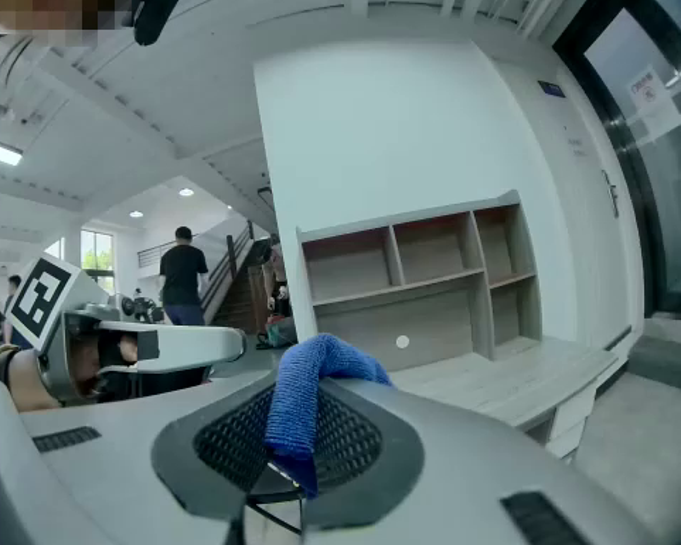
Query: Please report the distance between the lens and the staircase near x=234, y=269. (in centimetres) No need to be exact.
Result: 416 centimetres.
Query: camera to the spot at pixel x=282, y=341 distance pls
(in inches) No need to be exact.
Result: 112 inches.
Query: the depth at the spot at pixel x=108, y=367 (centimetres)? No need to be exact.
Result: 8 centimetres.
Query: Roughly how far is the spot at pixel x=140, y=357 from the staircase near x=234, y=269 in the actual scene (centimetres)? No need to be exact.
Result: 459 centimetres.
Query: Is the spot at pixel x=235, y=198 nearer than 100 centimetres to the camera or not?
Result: No.
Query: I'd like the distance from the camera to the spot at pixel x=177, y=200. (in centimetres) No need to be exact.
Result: 318 centimetres.
